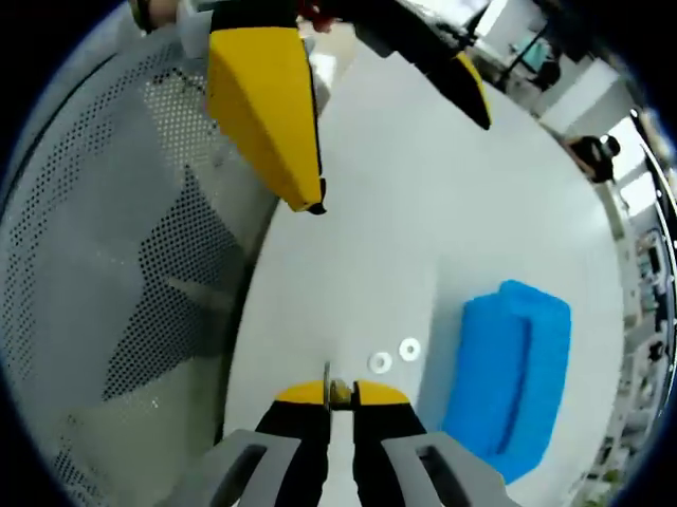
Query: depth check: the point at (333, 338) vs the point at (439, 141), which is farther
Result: point at (439, 141)
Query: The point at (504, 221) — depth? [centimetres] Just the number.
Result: 20.4
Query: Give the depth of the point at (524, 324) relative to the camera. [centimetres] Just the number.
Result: 16.9
